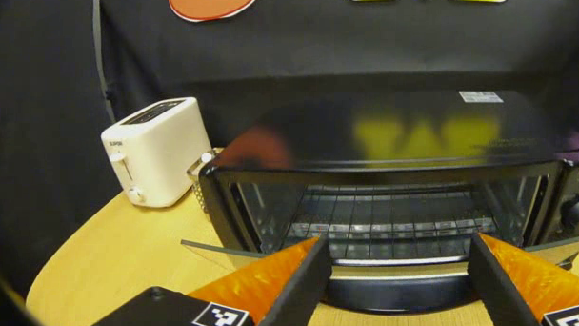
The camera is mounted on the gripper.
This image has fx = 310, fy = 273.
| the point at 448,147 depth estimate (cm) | 20.6 |
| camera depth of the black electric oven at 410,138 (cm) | 23.2 |
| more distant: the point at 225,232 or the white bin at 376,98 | Not in the image |
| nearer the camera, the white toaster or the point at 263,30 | white toaster |
